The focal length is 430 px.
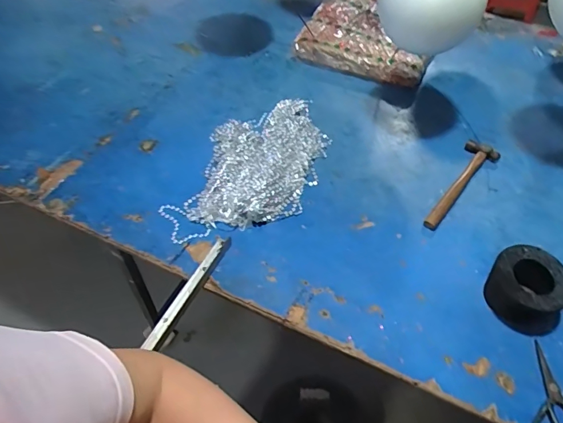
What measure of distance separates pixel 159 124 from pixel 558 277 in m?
0.897

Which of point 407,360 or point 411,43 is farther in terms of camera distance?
point 411,43

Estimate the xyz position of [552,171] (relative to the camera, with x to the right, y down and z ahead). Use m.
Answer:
(0.606, -0.089, 0.950)

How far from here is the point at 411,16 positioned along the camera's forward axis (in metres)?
0.862

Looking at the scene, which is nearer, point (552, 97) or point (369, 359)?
point (369, 359)

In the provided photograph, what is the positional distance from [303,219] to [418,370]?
1.107ft

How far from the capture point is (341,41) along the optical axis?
1.170 m

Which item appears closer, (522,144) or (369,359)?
(369,359)

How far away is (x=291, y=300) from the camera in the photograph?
2.372ft

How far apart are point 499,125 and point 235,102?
0.663m

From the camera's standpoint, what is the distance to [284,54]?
1.198 m

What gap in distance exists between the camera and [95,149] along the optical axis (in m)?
1.000

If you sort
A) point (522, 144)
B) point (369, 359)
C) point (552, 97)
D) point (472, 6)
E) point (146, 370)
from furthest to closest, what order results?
point (552, 97)
point (522, 144)
point (472, 6)
point (369, 359)
point (146, 370)

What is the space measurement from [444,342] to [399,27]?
62.4 centimetres

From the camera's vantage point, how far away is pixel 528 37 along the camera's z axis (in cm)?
132.1

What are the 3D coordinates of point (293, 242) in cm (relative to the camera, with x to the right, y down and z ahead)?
(2.3, 5.9, 81.0)

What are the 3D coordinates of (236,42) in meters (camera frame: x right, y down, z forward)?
(-0.141, -0.522, 1.314)

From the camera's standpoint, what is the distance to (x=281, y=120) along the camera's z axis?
1.013 meters

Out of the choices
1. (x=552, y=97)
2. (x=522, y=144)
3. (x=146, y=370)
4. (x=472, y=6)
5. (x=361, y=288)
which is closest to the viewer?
(x=146, y=370)

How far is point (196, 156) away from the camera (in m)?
0.970

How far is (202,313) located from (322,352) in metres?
0.446

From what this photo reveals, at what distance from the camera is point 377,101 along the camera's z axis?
1082 mm

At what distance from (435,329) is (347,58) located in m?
0.749
